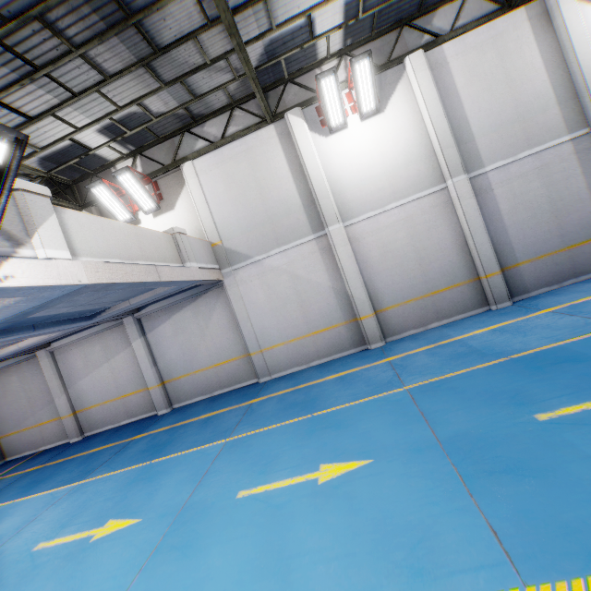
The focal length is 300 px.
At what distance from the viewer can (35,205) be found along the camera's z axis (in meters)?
4.22

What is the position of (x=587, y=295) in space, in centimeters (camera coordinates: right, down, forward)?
(731, -1, 739)

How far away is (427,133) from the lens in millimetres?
9031

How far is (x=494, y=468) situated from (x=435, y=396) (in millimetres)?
1970

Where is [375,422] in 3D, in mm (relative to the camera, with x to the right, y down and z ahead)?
(1371, 2179, 5070)

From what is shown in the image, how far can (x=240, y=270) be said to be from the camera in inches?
399

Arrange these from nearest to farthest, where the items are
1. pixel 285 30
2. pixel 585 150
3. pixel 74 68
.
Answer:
pixel 74 68, pixel 285 30, pixel 585 150

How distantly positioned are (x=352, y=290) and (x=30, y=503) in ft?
32.4

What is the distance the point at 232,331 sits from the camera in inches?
415

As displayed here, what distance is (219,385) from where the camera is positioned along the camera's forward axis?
35.2 ft

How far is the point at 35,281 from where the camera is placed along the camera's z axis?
3.86 metres

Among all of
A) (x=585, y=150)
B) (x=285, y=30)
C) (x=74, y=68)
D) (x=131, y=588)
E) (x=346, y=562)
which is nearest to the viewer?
(x=346, y=562)

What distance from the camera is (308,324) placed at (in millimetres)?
9930

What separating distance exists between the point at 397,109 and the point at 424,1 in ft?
9.21

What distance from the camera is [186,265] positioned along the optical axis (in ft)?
26.6

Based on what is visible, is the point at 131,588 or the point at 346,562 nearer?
the point at 346,562

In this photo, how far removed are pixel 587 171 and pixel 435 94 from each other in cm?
489

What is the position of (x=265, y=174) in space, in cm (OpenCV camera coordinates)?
(-100, -403, 980)

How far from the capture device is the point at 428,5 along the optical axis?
28.6 ft

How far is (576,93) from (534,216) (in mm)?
3526

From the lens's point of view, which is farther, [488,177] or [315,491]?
[488,177]

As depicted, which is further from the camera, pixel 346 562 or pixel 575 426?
pixel 575 426

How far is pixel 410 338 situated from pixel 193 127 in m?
10.0
